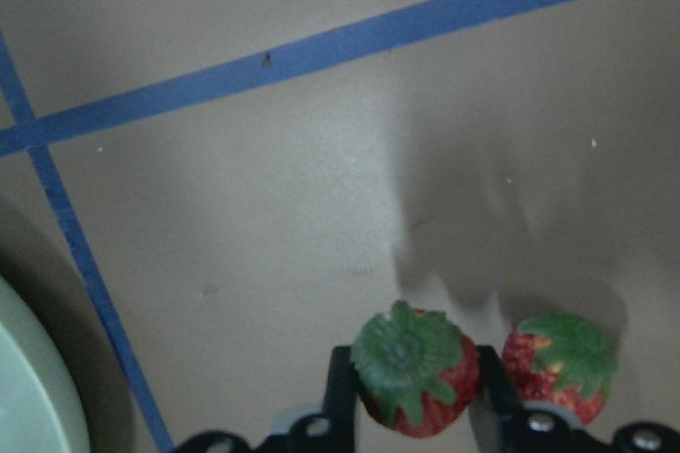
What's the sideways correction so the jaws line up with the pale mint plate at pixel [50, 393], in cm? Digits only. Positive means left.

+13.1

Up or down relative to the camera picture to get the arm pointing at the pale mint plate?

down

